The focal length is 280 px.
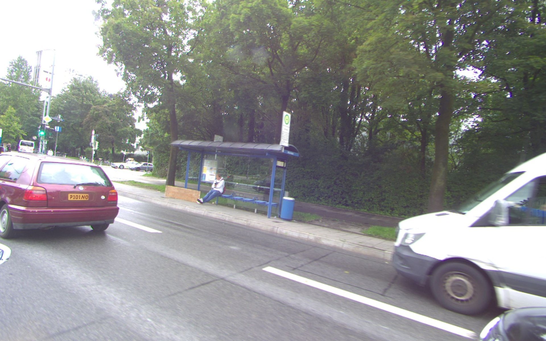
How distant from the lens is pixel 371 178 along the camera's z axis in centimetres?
1626

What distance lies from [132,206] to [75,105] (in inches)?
2172

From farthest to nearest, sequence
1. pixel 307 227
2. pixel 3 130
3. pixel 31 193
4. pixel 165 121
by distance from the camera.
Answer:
pixel 3 130 → pixel 165 121 → pixel 307 227 → pixel 31 193

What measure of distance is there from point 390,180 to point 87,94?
58.2m

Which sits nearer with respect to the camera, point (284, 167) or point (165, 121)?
point (284, 167)

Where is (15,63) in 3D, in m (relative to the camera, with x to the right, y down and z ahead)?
(-58.61, -24.94, 63.57)

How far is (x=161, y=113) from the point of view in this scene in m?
19.9

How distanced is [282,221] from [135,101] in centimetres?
1192

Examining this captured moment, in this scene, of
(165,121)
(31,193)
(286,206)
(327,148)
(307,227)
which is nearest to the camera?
(31,193)

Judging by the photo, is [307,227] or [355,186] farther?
[355,186]

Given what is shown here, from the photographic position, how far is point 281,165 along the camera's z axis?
1063 centimetres

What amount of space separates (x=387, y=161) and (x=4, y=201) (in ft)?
54.7

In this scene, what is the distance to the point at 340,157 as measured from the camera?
19062 millimetres

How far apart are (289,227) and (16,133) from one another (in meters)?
57.8

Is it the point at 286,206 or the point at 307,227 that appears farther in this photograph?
the point at 286,206

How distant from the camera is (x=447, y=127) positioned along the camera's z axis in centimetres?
932

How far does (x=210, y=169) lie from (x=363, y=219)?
744 centimetres

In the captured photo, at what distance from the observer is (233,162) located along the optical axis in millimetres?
21061

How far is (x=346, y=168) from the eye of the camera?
1650cm

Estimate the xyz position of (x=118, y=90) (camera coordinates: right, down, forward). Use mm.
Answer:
(-8737, -4748, 15735)

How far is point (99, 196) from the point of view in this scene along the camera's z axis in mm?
5039

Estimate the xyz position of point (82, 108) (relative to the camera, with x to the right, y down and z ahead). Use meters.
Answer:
(-36.01, -12.53, 52.82)

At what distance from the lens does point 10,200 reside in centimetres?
439
